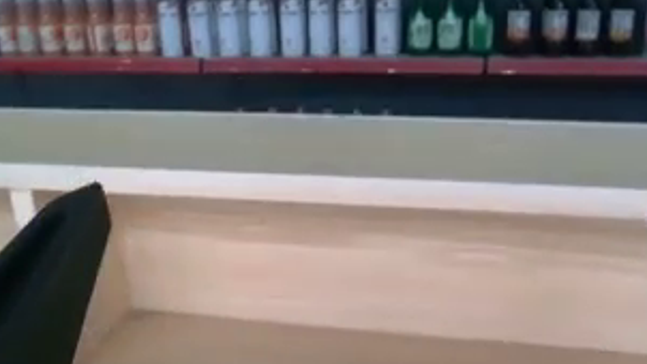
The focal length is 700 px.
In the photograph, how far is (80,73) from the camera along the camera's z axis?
7.316 feet

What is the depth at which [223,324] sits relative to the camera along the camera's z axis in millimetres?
567

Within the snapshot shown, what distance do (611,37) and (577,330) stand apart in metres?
1.417

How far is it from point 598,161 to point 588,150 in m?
0.019

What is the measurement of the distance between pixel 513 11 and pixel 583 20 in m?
0.175

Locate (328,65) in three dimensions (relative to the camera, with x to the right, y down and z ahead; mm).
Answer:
(18, -312, 1926)

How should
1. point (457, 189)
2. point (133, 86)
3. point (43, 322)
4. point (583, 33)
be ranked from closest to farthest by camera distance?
1. point (43, 322)
2. point (457, 189)
3. point (583, 33)
4. point (133, 86)

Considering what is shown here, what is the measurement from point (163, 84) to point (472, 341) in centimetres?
180.6

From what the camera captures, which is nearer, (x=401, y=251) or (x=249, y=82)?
(x=401, y=251)

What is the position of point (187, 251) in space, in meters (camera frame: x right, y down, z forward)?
(-0.107, 0.057, 0.558)

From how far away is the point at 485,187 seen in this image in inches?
16.32

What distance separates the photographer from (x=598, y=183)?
40.3 cm

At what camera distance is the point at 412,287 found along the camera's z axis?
0.521 meters

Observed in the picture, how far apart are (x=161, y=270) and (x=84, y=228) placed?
1.544 ft

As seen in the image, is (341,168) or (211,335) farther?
(211,335)

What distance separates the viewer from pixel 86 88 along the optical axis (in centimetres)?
224.3

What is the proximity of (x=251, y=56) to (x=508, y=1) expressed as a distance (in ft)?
2.352

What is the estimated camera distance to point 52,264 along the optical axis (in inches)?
4.00

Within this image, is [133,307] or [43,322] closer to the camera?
[43,322]

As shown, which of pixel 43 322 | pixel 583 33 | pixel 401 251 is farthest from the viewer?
pixel 583 33

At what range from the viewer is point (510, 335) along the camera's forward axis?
0.516m

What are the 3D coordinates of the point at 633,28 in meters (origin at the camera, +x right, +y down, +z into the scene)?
(0.760, -0.372, 1.726)

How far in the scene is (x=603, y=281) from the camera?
0.483 meters
